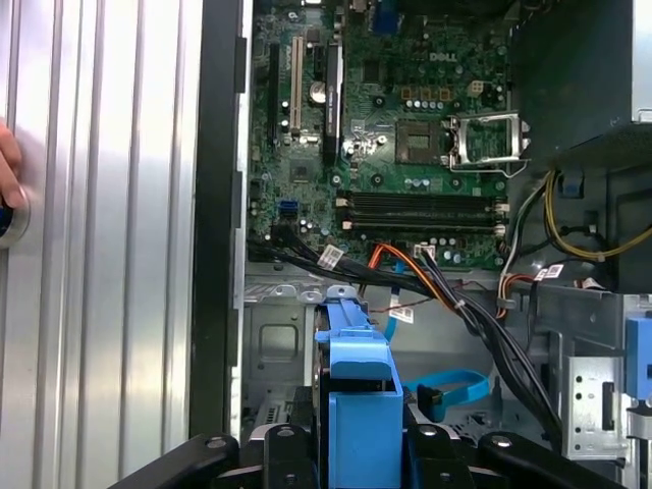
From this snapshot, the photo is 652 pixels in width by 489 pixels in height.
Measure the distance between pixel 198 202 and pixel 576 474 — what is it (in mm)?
193

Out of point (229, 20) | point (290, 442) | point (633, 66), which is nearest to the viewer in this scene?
point (290, 442)

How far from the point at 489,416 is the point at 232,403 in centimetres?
28.3

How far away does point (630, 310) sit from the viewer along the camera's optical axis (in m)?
0.24

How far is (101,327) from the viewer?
15.23 inches

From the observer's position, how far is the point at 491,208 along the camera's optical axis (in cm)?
37.2

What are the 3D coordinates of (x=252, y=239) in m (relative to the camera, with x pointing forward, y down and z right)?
(0.351, -0.008, -0.062)

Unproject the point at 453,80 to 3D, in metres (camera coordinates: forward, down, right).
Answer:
(0.384, -0.161, 0.124)

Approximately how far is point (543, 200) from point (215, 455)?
0.39m

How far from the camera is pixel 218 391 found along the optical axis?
0.22 meters

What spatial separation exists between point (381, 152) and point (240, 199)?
197 mm

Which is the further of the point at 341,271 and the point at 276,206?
the point at 276,206

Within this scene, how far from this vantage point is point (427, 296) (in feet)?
1.11

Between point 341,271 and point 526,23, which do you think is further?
point 526,23

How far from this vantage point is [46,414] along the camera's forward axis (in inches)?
15.05

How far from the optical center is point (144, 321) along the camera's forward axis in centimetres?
38.9

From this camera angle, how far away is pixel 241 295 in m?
0.23

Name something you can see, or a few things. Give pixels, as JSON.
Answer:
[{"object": "blue data cable", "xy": [448, 391]}]
